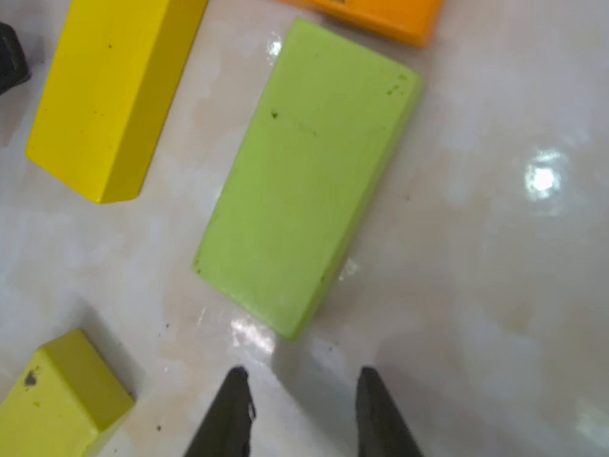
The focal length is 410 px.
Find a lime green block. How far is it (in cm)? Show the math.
Location: (340, 97)
Opposite edges: (241, 306), (361, 47)
Span in pixels = sqrt((361 - 241)^2 + (306 - 47)^2) = 285 px
Actual span: about 5.9 cm
Distance from the camera = focal length * actual span / span in pixels = 410 * 5.9 / 285 = 8.5 cm
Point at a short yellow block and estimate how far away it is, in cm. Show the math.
Location: (137, 5)
Opposite edges: (56, 53), (173, 94)
Span in pixels = sqrt((173 - 56)^2 + (94 - 53)^2) = 124 px
Actual span: about 3.3 cm
Distance from the camera = focal length * actual span / span in pixels = 410 * 3.3 / 124 = 10.9 cm
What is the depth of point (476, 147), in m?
0.091
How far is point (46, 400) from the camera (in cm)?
11.3
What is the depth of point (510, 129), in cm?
8.9
